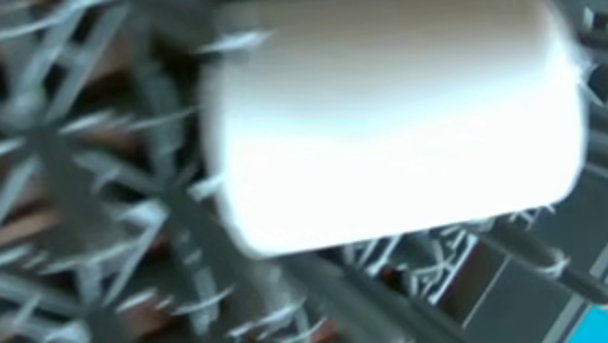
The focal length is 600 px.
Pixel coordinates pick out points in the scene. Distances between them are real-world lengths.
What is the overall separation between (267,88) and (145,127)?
0.072 meters

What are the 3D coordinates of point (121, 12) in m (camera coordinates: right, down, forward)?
(-0.057, -0.050, 0.181)

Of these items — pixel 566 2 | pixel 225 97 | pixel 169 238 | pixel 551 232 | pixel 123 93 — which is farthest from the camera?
pixel 551 232

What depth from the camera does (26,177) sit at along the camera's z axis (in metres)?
0.183

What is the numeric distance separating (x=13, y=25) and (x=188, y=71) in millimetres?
59

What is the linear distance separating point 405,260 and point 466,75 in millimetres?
156

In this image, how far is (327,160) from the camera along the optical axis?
0.470ft

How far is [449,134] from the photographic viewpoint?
14.6cm

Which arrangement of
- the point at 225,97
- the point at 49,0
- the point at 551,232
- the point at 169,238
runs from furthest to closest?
the point at 551,232
the point at 169,238
the point at 49,0
the point at 225,97

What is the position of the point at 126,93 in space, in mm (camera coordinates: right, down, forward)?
(-59, -26, 195)

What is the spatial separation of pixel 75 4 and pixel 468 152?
0.118 metres

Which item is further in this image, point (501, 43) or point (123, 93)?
point (123, 93)

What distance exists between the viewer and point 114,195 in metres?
0.207

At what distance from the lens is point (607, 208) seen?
0.324 meters

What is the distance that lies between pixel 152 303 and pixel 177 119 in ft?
0.237

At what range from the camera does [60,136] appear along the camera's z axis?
178 mm

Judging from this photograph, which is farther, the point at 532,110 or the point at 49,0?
the point at 49,0

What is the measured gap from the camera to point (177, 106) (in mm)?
200

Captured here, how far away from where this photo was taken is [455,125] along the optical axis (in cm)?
14.5

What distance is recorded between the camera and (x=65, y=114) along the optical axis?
0.185m

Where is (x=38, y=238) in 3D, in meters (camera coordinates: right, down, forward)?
(-0.089, 0.022, 0.195)

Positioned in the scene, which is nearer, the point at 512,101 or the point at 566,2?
the point at 512,101
